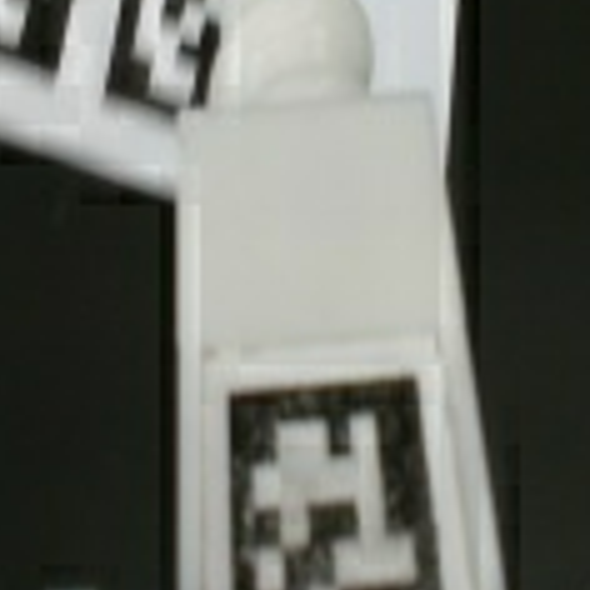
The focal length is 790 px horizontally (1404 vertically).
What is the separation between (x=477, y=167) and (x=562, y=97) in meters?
0.03

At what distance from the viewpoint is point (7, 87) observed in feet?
0.72

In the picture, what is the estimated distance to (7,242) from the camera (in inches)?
8.24

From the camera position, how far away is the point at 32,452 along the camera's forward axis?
0.651 ft

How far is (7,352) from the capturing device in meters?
0.20

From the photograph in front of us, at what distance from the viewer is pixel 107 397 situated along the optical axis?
0.20 metres

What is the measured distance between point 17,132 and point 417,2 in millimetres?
118

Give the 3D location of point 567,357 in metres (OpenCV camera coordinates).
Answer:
(0.074, 0.010, 0.217)

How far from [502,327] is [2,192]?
0.14 m

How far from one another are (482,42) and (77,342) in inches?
5.01

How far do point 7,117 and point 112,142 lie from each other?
2.9cm

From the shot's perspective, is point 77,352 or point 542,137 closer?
point 77,352

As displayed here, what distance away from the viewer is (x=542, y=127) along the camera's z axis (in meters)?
0.23

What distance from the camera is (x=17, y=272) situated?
0.681 feet

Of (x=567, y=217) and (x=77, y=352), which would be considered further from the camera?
(x=567, y=217)

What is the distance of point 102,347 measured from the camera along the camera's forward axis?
0.21 metres

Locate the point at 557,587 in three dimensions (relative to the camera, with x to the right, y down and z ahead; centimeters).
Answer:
(6.6, 4.1, 20.3)

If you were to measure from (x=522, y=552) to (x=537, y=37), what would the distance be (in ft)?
0.29

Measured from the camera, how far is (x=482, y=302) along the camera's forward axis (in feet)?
0.71

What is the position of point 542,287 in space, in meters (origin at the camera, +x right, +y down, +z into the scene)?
(0.069, -0.001, 0.221)
